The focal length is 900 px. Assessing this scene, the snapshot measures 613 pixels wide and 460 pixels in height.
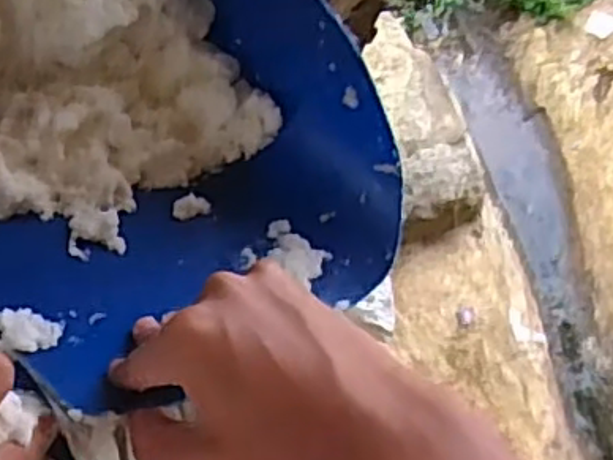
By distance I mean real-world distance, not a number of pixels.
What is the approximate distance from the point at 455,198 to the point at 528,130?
1.224ft

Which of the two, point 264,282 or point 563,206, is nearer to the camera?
point 264,282

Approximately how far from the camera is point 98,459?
465 millimetres

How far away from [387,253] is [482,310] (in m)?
0.76

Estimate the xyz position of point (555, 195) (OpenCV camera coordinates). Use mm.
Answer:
(385, -57, 1474)

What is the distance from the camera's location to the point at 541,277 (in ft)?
4.69

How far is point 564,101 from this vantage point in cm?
149.6

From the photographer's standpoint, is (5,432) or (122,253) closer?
(5,432)

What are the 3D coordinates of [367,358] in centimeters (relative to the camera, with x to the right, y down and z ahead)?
(2.3, 5.1, 37.2)

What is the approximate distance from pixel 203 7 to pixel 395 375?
0.913 ft

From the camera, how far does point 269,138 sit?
1.781ft

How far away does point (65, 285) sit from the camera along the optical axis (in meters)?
0.48

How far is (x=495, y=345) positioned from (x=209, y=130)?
79.6 cm

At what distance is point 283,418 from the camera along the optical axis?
35.7 centimetres

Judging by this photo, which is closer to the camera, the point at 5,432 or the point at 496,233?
the point at 5,432

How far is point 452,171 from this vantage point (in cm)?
121.6

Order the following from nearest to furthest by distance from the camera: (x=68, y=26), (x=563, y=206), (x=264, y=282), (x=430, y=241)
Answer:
(x=264, y=282) → (x=68, y=26) → (x=430, y=241) → (x=563, y=206)

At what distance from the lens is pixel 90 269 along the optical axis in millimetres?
491

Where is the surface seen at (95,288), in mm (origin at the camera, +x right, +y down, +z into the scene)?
(-116, 32, 483)

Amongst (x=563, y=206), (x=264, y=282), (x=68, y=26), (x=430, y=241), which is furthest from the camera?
(x=563, y=206)

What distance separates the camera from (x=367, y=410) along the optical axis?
34.8 cm

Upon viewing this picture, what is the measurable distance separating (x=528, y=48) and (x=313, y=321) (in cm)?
125.3

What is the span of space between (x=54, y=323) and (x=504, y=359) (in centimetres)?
87.7
